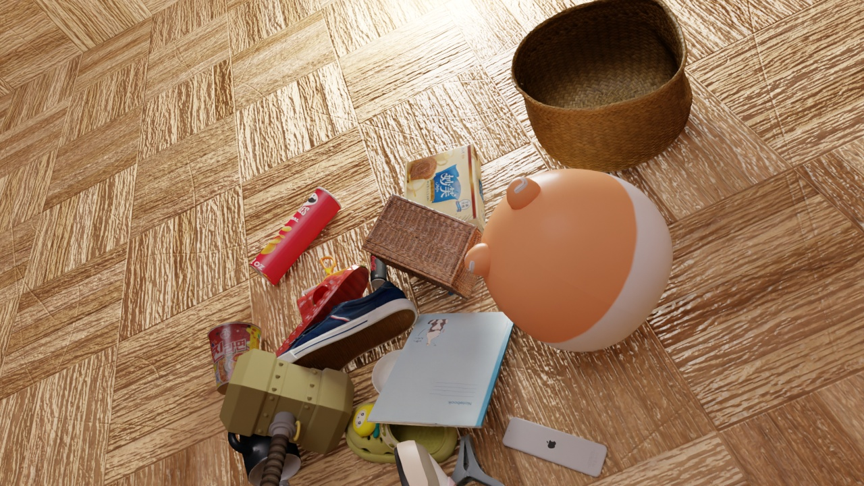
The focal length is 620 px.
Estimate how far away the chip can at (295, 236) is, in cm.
131.1
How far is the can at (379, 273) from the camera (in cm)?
119.6
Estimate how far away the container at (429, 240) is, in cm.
108.3
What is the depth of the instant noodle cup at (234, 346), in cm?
115.1
